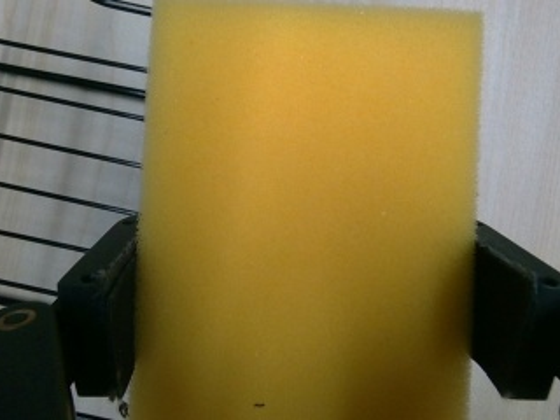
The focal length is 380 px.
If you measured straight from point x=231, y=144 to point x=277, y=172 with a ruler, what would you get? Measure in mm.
approximately 10 mm
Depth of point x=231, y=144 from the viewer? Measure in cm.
approximately 7 cm
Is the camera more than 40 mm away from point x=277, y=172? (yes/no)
yes
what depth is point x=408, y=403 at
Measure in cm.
approximately 7 cm
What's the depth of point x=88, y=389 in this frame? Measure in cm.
approximately 7 cm
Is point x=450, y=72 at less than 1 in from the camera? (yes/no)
no
